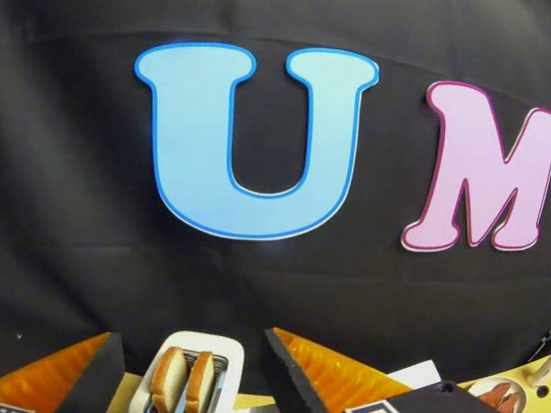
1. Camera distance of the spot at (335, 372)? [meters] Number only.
0.114
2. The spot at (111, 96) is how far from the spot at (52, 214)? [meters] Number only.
0.228
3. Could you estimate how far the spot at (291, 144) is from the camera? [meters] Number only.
0.413
